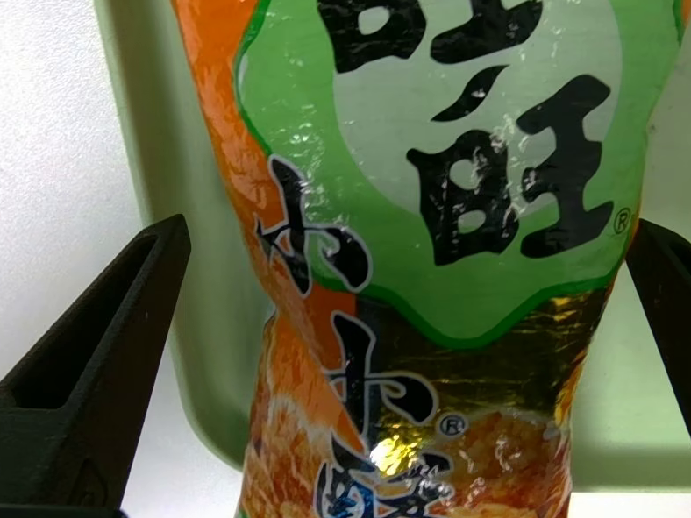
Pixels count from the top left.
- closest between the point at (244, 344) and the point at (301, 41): point at (301, 41)
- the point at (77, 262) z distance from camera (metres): 0.151
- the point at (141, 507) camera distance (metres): 0.201
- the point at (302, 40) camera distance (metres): 0.080
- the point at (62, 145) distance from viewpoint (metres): 0.135
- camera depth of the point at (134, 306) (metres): 0.092
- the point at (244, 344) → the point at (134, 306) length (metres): 0.072
